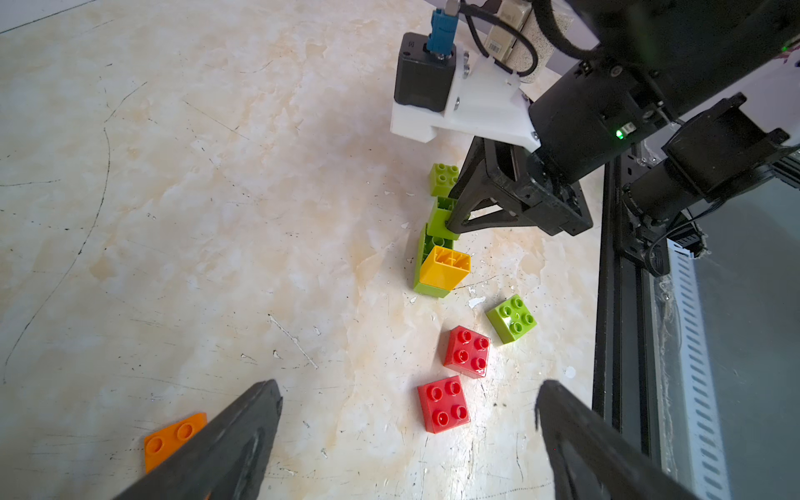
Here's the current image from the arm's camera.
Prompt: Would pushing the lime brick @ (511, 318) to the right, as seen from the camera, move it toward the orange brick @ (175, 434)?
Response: no

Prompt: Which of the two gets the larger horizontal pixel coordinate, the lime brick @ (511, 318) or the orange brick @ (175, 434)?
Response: the lime brick

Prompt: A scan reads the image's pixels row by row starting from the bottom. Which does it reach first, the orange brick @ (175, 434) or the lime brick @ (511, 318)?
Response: the orange brick

